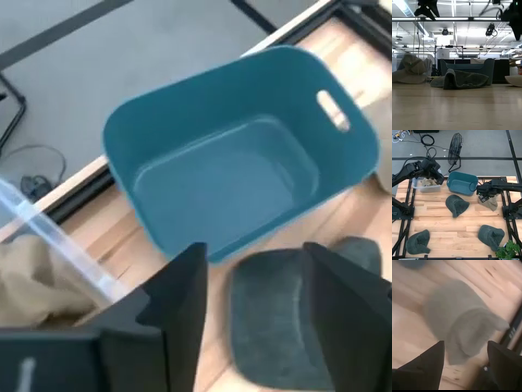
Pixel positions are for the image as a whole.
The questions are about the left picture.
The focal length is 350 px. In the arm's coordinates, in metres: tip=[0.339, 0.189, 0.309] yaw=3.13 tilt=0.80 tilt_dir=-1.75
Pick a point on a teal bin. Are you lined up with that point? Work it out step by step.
Teal bin: pixel (233, 179)
Where the gripper would land, going straight down: (188, 337)
Gap right in the image: about 0.051 m
Gap up in the image: about 0.196 m
Image right, in the arm's axes = (cos(yaw), sin(yaw)) = (cos(3.13), sin(3.13)) = (-1.000, 0.012)
Image up, in the arm's axes = (-sin(yaw), cos(yaw)) = (-0.012, -1.000)
Move = gap right * image right + gap up * image up = 0.051 * (-1.000, 0.012) + 0.196 * (-0.012, -1.000) = (-0.053, -0.195) m
New position = tip + move = (0.339, 0.189) + (-0.053, -0.195) = (0.286, -0.006) m
Distance to move = sqrt((-0.053)^2 + (-0.195)^2) = 0.202 m
Lined up (within 0.02 m)? 0.202 >= 0.02, so no
